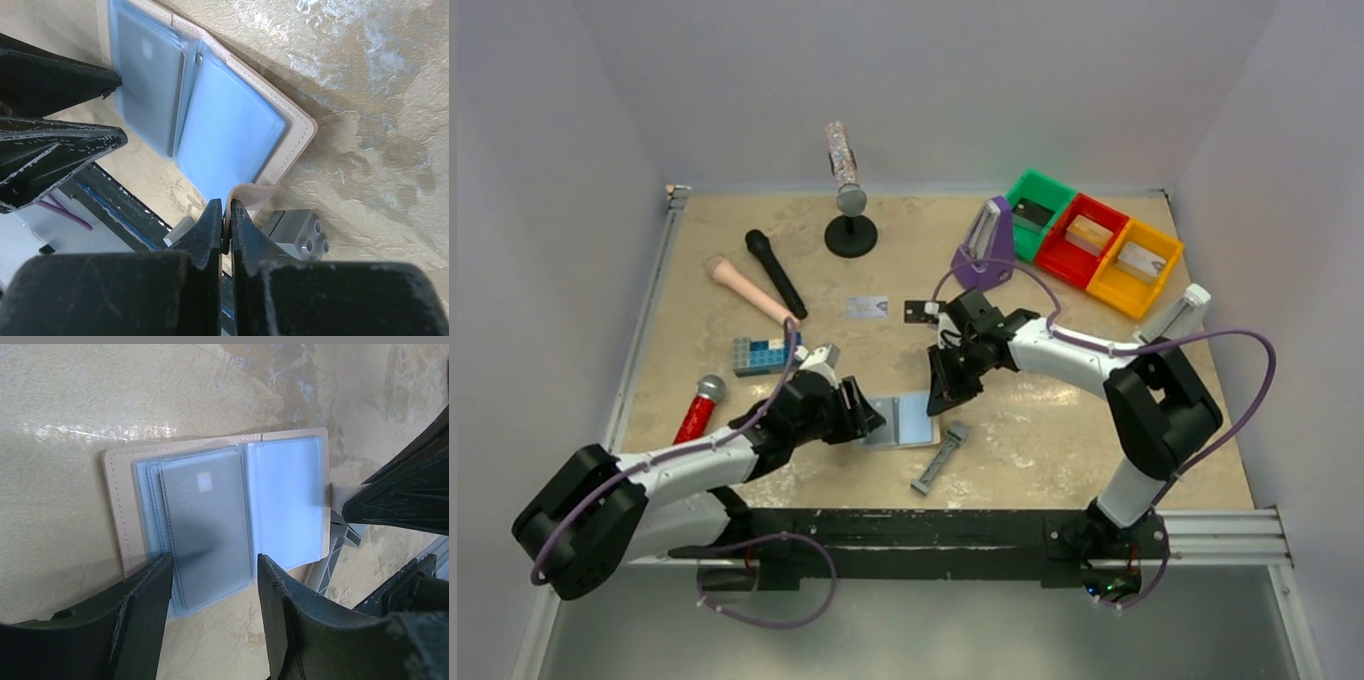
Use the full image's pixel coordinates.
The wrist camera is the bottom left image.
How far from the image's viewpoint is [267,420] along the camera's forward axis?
190 mm

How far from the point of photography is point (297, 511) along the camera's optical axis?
200 mm

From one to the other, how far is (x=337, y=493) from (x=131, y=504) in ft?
0.467

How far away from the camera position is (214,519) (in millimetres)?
162

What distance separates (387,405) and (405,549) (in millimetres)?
227

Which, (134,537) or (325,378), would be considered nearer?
(134,537)

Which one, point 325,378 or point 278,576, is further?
point 325,378

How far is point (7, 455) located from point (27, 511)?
23 mm

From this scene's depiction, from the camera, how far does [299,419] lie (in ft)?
0.697

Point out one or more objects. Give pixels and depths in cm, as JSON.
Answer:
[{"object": "grey card", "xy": [207, 519], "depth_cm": 15.9}, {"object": "holder", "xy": [288, 491], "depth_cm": 19.3}]

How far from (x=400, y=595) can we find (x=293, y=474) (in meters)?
0.321

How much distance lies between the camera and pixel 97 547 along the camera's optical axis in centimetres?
13.2

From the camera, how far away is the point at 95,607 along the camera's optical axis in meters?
0.078

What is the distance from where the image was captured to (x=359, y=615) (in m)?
0.071

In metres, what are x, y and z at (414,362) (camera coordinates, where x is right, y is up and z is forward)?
(0.224, 0.185, 0.328)

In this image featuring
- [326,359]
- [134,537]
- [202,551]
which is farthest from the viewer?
[326,359]

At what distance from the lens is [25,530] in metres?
0.113

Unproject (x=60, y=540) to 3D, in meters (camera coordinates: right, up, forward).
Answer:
(-0.076, -0.012, 0.122)
